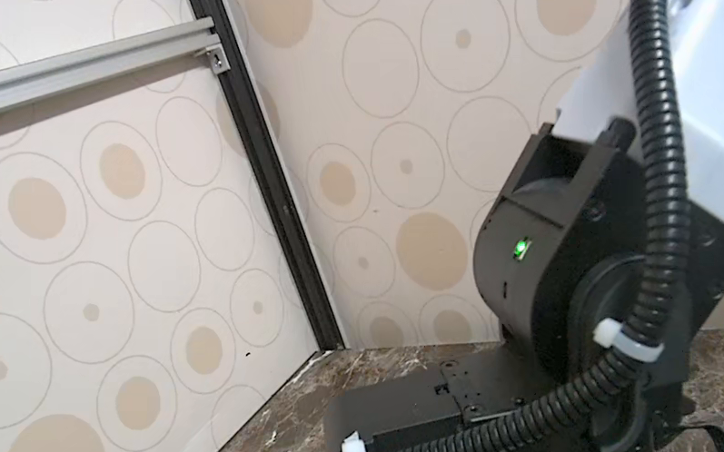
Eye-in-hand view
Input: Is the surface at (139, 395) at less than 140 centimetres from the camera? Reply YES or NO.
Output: YES
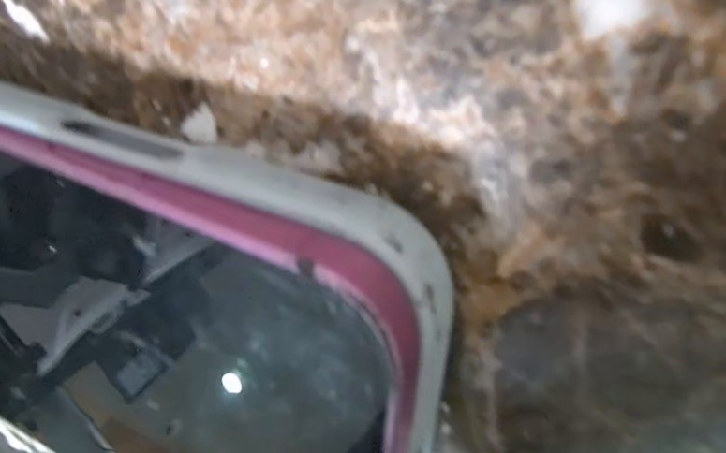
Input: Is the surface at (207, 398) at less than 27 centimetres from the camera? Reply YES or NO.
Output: YES
